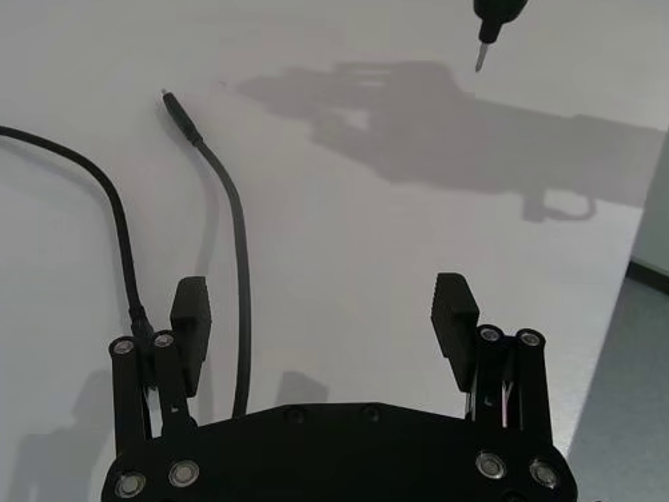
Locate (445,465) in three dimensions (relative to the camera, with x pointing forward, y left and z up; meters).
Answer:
(0.106, -0.022, -0.043)

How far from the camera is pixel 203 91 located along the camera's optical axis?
0.299 m

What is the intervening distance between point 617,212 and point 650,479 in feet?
2.941

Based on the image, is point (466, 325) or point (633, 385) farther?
point (633, 385)

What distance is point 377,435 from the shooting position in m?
0.113

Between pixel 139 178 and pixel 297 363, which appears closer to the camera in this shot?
pixel 297 363

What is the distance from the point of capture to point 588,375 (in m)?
0.222

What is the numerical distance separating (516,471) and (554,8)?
359 millimetres

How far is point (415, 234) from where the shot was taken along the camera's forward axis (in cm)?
25.7

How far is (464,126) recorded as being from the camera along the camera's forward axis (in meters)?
0.300

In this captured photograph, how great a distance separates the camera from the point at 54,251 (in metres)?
0.234

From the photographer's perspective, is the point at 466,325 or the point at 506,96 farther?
the point at 506,96

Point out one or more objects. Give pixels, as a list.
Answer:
- thin data cable [241,243]

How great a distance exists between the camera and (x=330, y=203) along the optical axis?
263 mm

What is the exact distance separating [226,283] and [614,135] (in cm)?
23.2

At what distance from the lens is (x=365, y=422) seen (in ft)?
0.379

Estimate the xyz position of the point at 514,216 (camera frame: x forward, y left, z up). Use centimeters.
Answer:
(26.7, -8.9, 1.7)

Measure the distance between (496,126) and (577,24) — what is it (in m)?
0.126
